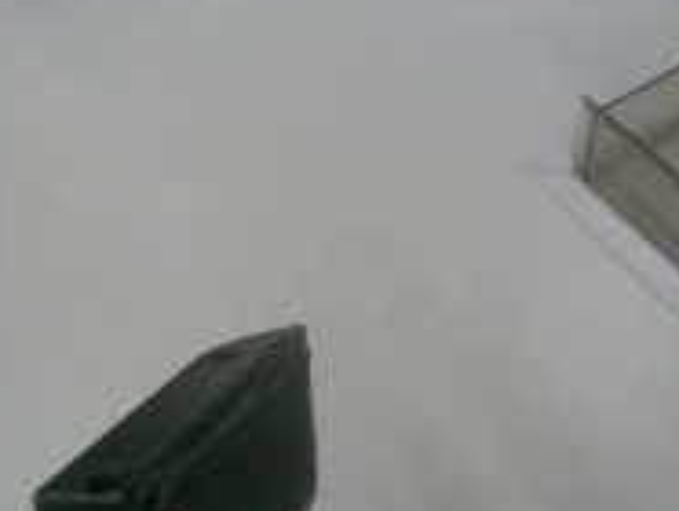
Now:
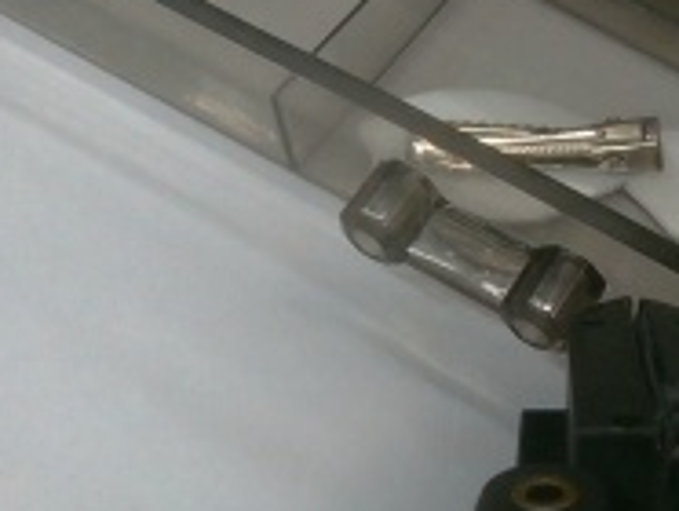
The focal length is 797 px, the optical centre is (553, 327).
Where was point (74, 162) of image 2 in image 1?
[663, 282]
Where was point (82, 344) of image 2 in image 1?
[664, 376]
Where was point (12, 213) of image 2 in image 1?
[632, 300]
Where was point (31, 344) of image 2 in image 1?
[640, 369]
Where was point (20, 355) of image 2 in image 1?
[634, 373]
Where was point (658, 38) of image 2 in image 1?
out of view
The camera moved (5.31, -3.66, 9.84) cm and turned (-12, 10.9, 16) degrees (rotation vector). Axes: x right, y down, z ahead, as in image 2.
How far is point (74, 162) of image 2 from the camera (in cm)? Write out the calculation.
Match in image 1: (663, 282)
Lens distortion: small
With the camera's turn undone = (663, 282) rotated by (12, -10.9, -16) degrees = (472, 104)
Shift in x = 472 - 74 = 398 px
Pixels from centre = 472 - 553 = -81 px
Depth = (focal length * move right - pixels from centre * move ahead) / shift = (797 * 5.31 - (-81) * 9.84) / 398 = (4232.07 - (-797.04)) / 398 = 5029.11 / 398 = 12.6 cm
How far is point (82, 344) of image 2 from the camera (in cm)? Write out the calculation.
Match in image 1: (664, 376)
Lens distortion: small
With the camera's turn undone = (664, 376) rotated by (12, -10.9, -16) degrees = (499, 199)
Shift in x = 499 - 82 = 417 px
Pixels from centre = 499 - 553 = -54 px
Depth = (focal length * move right - pixels from centre * move ahead) / shift = (797 * 5.31 - (-54) * 9.84) / 417 = (4232.07 - (-531.36)) / 417 = 4763.43 / 417 = 11.4 cm
